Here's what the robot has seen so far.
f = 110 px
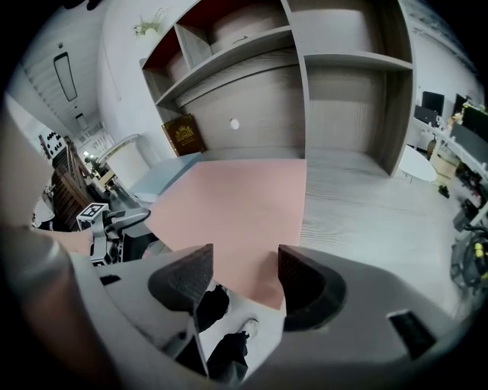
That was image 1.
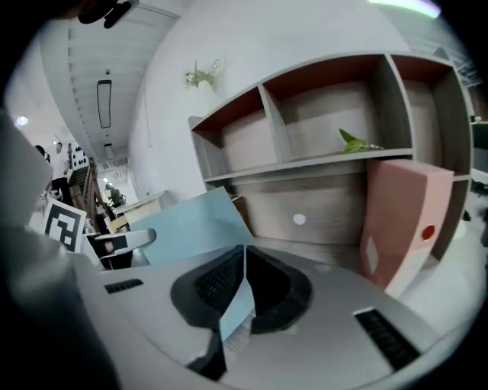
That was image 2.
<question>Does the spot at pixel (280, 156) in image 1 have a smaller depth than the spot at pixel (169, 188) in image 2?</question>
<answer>Yes.</answer>
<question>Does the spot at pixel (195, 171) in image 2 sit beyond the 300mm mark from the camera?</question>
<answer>Yes.</answer>
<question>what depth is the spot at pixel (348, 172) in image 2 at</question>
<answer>276mm.</answer>
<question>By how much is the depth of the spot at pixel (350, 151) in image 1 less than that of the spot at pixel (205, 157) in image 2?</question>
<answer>141mm.</answer>
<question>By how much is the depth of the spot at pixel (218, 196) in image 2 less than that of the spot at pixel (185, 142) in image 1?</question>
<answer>230mm.</answer>
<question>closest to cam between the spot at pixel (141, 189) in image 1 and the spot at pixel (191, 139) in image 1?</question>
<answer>The spot at pixel (141, 189) in image 1.</answer>
